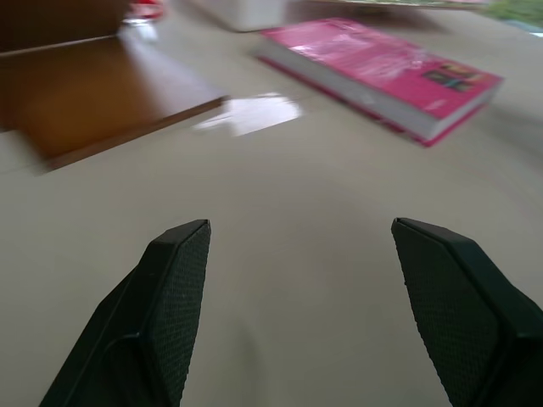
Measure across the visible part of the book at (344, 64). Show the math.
Actual span ~ 21.6 cm
Edge pixels: (262, 33), (472, 114)
Apparent span = sqrt((472 - 262)**2 + (114 - 33)**2) = 225 px
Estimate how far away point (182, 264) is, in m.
0.07
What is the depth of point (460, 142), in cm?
26.6
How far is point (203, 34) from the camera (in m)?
0.40
